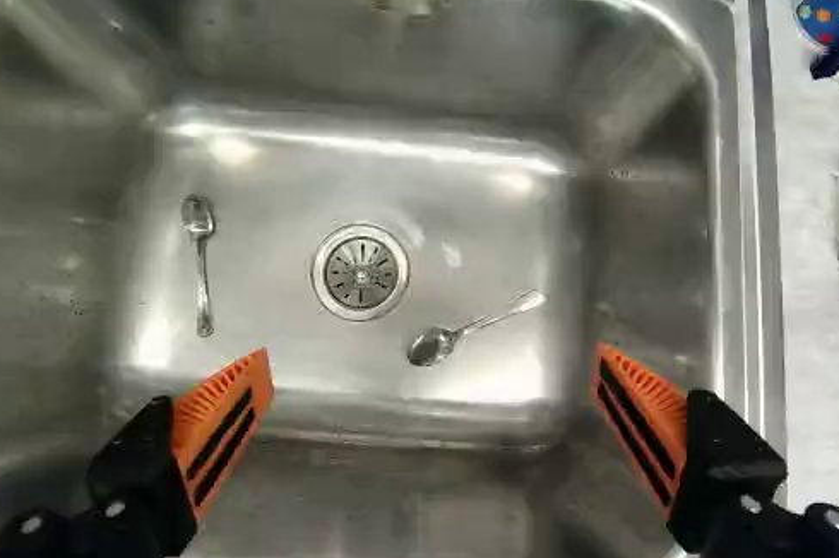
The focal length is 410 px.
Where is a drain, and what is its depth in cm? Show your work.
Location: (362, 267)
Edges: (326, 240), (393, 306)
Span in the image = sqrt((393 - 326)^2 + (306 - 240)^2) = 94 px
Actual span ≈ 11.2 cm
Distance from the camera = focal length * actual span / span in the image = 410 * 11.2 / 94 = 48.9 cm
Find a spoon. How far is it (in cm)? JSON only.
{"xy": [434, 344], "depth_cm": 47.7}
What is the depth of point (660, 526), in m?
0.272
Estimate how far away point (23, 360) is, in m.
0.338
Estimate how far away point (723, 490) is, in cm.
10.6
